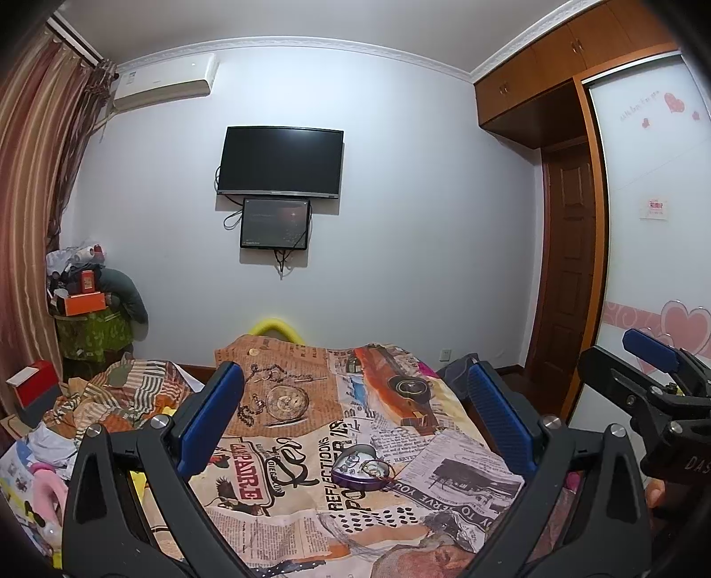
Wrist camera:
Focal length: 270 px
The purple heart-shaped tin at pixel (362, 467) lies at roughly 0.40 m from the camera.
In the comparison between the point at (173, 297) and the point at (508, 241), the closer to the camera is the point at (173, 297).
The picture puts the point at (552, 354) at a depth of 1.71 m.
